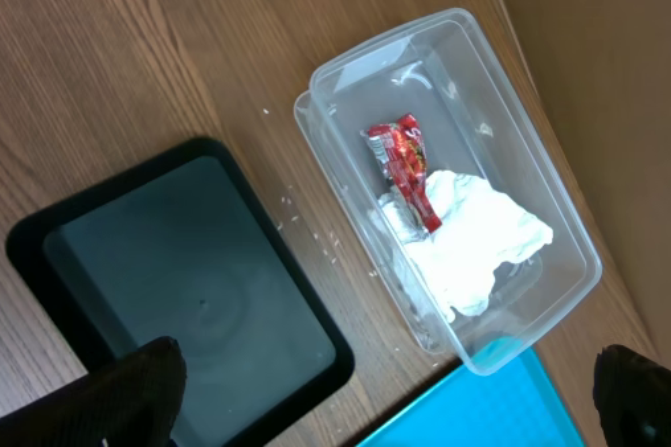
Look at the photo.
the red wrapper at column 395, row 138 forward offset from fingertips along the gripper's axis (cm): 38.3
